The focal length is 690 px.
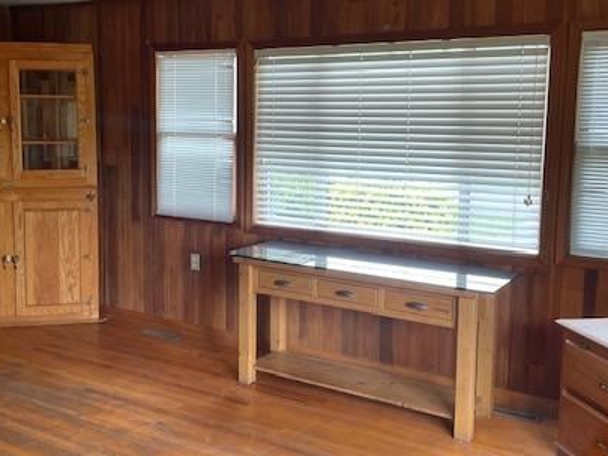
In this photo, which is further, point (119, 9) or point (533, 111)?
point (119, 9)

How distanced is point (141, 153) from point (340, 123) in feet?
5.14

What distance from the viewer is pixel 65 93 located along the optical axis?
4.73m

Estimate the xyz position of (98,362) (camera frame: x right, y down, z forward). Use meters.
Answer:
(-1.26, 0.82, 4.18)

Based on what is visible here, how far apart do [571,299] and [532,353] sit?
0.35m

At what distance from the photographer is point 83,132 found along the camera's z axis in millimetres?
4740

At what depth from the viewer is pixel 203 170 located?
15.0 ft

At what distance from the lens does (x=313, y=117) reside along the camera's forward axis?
411cm

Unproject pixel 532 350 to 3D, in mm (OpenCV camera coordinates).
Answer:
(1161, 621, 3646)

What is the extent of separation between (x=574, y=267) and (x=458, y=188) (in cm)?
69

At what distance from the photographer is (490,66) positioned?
3558mm

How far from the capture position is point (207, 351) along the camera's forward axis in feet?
14.5

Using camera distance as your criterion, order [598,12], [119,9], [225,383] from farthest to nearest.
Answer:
[119,9], [225,383], [598,12]

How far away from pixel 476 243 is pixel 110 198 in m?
2.67

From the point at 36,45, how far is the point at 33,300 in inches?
70.3

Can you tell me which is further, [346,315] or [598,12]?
[346,315]

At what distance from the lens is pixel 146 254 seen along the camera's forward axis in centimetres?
489

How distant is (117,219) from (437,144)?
8.03 feet

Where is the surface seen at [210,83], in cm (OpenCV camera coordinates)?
(-61, -95, 445)

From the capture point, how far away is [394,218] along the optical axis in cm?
394

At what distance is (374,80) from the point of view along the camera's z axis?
3890 millimetres

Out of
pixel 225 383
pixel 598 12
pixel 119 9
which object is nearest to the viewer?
pixel 598 12

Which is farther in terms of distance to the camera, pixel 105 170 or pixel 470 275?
pixel 105 170
